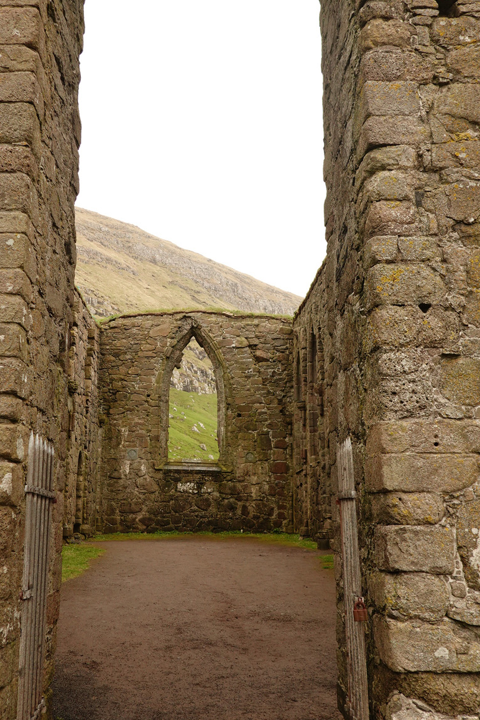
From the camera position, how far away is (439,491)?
3.36 m

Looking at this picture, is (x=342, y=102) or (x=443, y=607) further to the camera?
(x=342, y=102)

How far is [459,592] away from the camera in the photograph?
329 centimetres

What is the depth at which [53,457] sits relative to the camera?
4322 millimetres

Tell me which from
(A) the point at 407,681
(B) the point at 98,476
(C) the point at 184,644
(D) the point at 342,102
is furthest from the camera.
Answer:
(B) the point at 98,476

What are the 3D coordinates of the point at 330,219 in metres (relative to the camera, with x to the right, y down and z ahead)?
(0.70, -1.09, 5.07)

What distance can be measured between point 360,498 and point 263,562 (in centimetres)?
873

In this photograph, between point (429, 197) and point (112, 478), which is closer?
point (429, 197)

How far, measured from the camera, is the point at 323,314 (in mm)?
13565

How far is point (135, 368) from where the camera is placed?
18.5 metres

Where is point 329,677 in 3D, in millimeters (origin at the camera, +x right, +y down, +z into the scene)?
(778, 2778, 5884)

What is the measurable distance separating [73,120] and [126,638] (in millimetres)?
5257

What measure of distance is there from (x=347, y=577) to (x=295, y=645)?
11.1 ft

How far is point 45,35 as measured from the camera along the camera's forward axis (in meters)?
3.84

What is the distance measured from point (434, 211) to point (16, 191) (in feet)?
7.48

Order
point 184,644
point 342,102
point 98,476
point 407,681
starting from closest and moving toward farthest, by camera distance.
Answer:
point 407,681, point 342,102, point 184,644, point 98,476

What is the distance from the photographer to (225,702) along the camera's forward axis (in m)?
5.27

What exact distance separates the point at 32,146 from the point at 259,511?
1542 centimetres

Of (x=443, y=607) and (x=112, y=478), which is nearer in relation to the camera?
(x=443, y=607)

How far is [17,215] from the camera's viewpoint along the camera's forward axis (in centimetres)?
343

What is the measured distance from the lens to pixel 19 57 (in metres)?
3.52

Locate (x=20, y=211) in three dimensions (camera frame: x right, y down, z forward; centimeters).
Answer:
(-119, -81, 344)

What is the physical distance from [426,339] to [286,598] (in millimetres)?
6437
